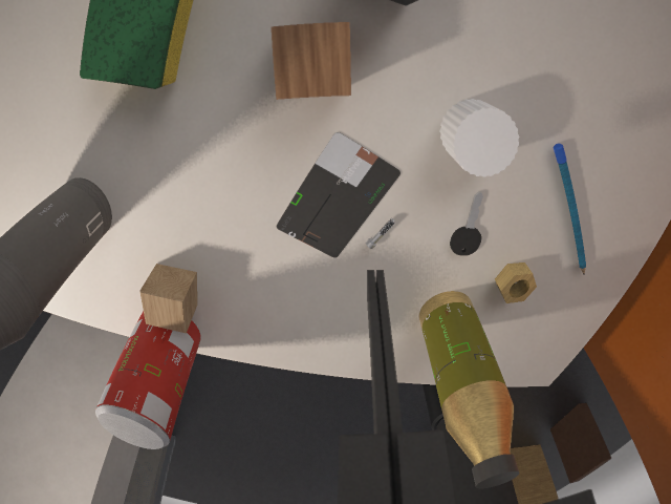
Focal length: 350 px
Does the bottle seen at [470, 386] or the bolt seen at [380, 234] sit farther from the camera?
bolt
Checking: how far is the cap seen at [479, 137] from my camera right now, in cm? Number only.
19.1
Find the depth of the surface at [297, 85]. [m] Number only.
0.166
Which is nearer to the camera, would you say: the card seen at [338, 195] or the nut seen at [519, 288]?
card
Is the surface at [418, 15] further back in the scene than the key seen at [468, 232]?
no
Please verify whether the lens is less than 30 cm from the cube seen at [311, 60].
yes
